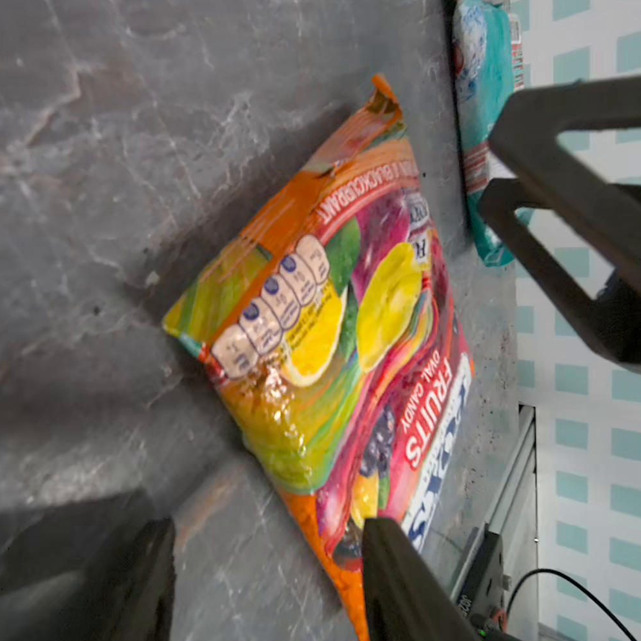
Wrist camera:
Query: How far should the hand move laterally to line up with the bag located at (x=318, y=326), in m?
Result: 0.014 right
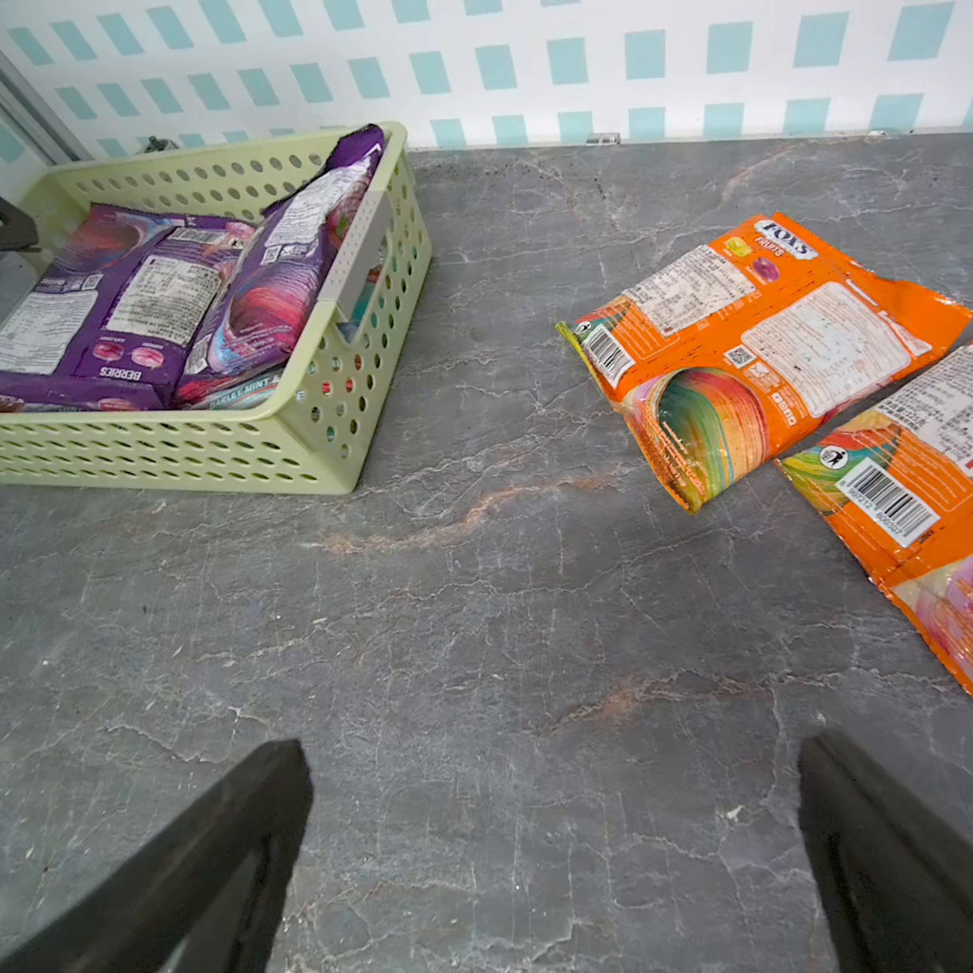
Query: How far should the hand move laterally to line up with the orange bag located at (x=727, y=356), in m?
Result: 0.091 right
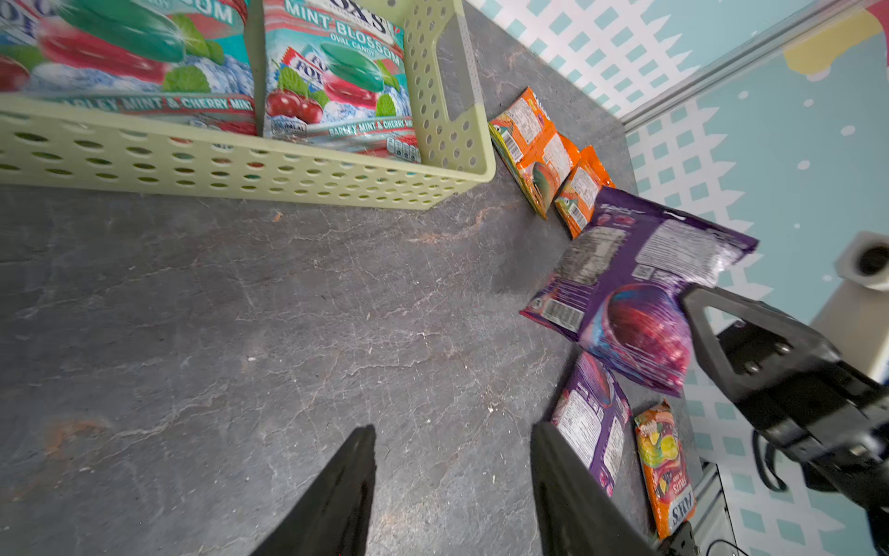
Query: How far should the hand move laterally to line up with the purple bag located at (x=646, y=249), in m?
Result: 0.159 right
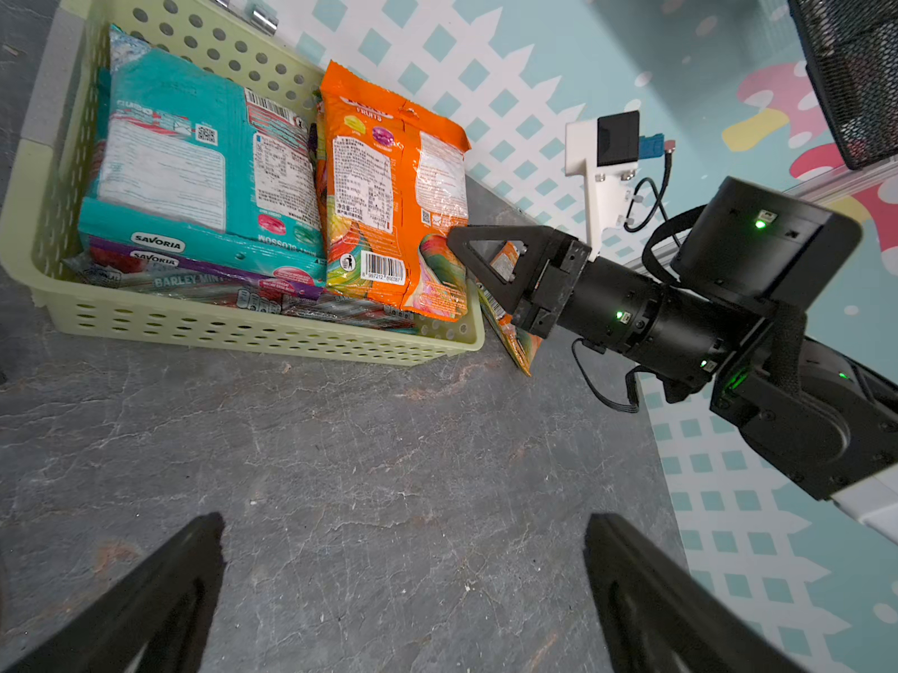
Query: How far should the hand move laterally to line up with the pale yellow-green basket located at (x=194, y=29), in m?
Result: 0.142 left
